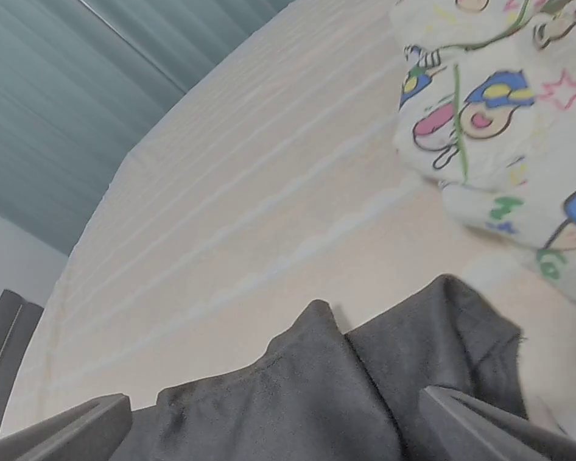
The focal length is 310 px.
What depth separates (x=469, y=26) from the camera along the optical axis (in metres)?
0.173

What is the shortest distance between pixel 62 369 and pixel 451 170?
566 millimetres

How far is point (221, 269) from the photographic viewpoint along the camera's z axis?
265 millimetres

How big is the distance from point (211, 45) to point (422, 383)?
5.155 feet

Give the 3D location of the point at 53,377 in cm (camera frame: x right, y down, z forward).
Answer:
(-39.0, 24.5, 41.5)

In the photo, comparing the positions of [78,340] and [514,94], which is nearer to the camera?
[514,94]

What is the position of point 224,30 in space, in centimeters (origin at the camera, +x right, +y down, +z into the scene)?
(-27.5, -91.4, 128.1)

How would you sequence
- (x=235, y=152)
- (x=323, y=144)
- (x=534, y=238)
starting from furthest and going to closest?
(x=235, y=152), (x=323, y=144), (x=534, y=238)

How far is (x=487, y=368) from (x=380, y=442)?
0.160 feet

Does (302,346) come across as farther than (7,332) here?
No

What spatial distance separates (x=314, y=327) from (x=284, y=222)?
0.355 ft

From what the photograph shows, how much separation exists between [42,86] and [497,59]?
6.440 feet

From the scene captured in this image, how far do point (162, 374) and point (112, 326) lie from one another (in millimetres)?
176

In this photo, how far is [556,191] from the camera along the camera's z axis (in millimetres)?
87

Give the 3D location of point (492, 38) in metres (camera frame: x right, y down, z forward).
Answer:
(0.127, -0.118, 0.158)

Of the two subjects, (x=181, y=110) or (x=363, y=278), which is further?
(x=181, y=110)

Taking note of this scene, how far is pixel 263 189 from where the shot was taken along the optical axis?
0.979 feet

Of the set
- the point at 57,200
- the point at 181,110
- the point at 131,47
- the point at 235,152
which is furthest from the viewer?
the point at 57,200

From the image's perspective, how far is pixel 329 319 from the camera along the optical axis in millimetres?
156

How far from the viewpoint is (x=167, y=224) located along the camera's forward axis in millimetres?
417

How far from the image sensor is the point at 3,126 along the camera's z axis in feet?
4.576

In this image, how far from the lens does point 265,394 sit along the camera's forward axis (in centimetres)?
15.4

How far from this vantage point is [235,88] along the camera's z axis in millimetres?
642
